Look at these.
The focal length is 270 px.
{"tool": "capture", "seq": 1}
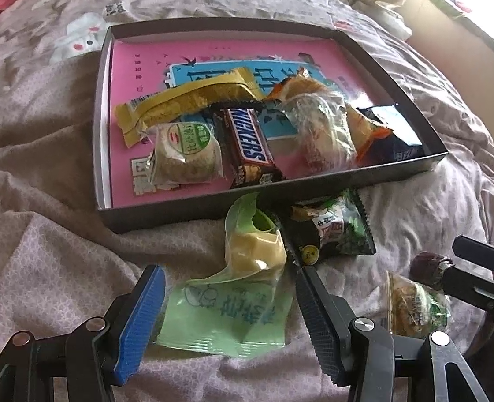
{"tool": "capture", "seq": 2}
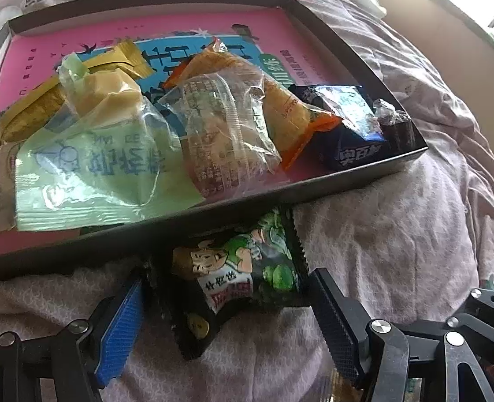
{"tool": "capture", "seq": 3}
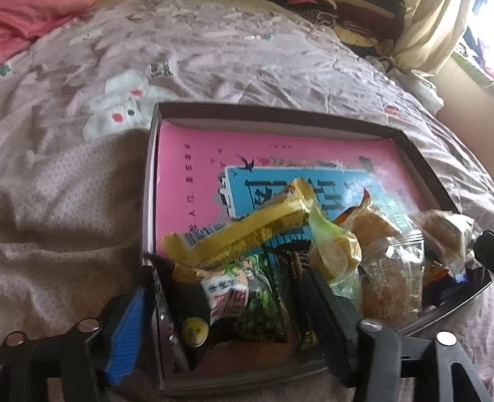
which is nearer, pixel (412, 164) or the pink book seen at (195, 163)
The pink book seen at (195, 163)
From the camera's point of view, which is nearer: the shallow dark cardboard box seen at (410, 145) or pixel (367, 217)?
Pixel (367, 217)
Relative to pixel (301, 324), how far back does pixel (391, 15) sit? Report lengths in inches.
46.9 in
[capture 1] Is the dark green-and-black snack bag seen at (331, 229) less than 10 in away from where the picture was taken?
Yes
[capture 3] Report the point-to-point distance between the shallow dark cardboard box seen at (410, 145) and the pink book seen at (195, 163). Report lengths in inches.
10.5 in
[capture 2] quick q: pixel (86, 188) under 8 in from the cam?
Yes
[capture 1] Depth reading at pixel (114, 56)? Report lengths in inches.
8.7 in
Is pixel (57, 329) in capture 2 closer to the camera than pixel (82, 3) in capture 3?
Yes
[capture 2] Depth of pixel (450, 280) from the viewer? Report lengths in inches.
6.1 in
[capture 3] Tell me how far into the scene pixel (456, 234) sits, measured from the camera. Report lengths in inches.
6.8 in
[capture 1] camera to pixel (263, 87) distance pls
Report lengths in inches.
9.5 in
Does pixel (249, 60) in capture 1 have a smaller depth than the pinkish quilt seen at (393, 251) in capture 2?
No
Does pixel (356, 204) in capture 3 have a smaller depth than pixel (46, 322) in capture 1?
No
